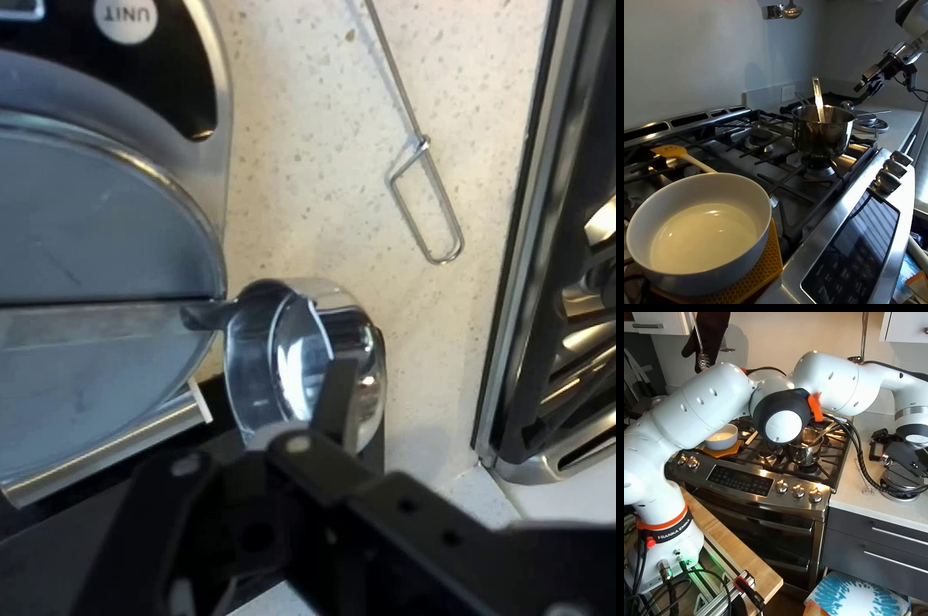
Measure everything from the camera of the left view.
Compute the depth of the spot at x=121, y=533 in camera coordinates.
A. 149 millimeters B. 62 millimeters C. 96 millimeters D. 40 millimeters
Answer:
C.
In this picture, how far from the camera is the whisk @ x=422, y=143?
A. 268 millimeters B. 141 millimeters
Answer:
A.
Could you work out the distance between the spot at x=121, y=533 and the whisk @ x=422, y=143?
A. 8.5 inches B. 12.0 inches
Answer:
A.
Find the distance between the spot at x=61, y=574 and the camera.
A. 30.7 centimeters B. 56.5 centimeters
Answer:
A.
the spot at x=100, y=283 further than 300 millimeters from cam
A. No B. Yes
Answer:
A.
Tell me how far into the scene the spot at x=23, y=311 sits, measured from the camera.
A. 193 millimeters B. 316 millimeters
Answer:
A.
